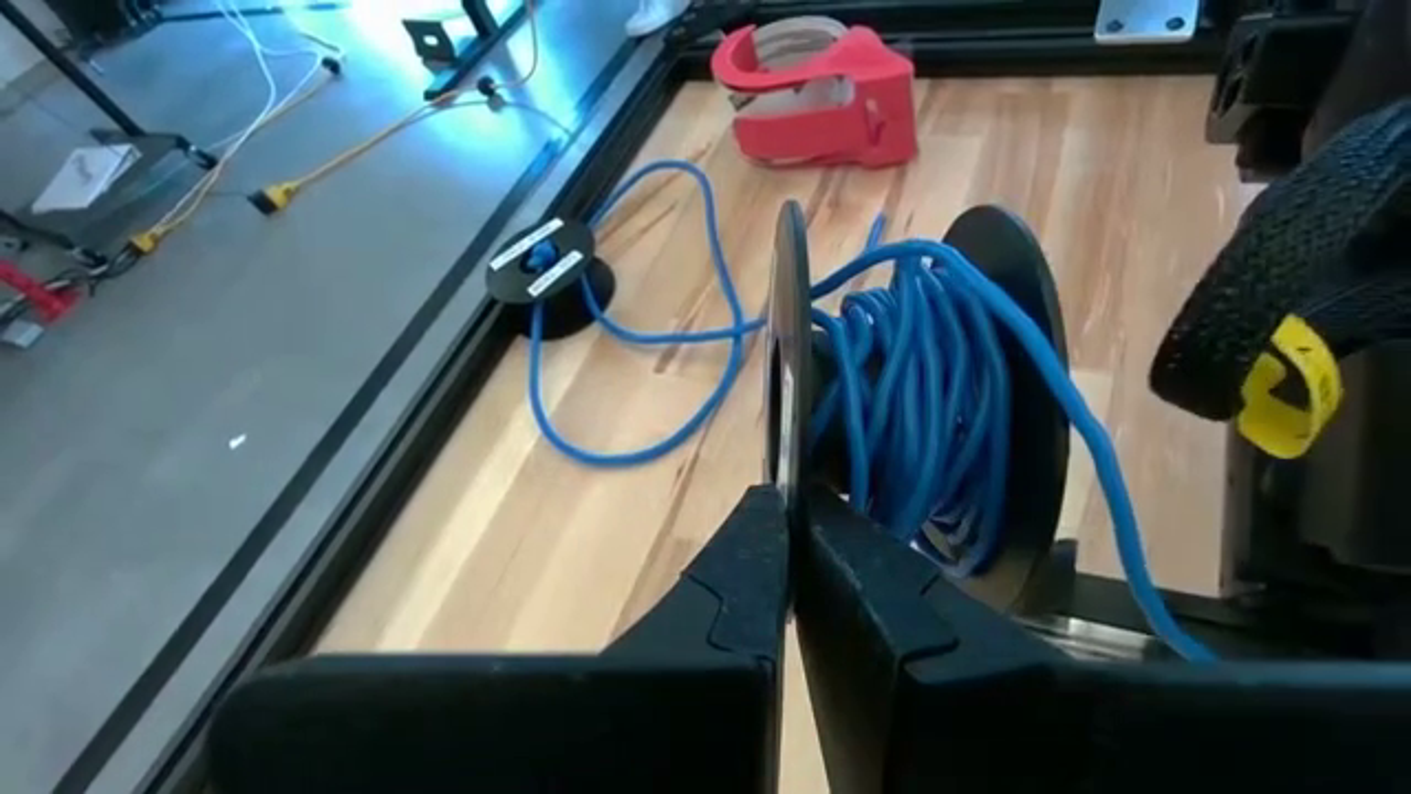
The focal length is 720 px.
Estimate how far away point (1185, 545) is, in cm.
26.5
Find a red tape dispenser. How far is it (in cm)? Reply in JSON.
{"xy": [816, 78], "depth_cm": 40.5}
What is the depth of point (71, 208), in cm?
259.9
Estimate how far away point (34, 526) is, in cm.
177.4
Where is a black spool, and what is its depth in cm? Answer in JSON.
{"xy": [525, 283], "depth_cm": 40.6}
